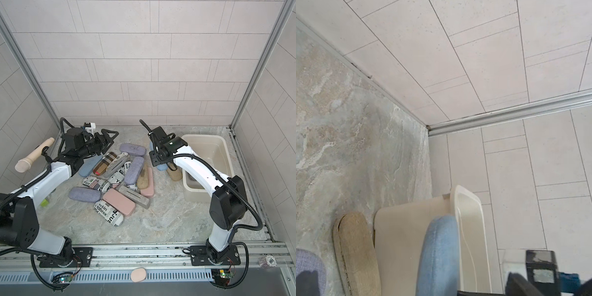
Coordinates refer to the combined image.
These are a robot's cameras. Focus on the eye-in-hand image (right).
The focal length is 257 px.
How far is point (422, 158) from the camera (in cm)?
76.8
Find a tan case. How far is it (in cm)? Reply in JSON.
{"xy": [356, 269], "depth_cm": 38.1}
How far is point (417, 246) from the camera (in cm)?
44.0
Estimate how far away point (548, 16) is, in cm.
47.4
